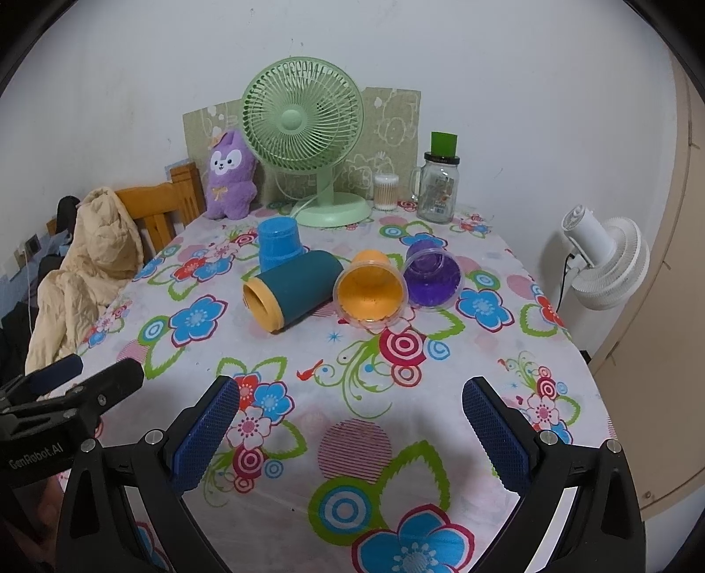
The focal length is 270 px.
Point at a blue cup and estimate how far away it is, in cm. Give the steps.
Pixel: (279, 245)
Edges: (259, 247), (299, 235)
Apparent span = sqrt((299 - 259)^2 + (247 - 235)^2) = 42 px
True span ≈ 5.3 cm
Distance = focal length * true span / apparent span = 270 * 5.3 / 42 = 34.1 cm
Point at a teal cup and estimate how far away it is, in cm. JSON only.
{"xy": [293, 291], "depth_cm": 28.0}
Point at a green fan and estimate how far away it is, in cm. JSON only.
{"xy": [304, 128], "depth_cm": 35.9}
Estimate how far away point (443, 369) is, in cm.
25.2
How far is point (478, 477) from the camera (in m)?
0.16
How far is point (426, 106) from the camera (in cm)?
48.7
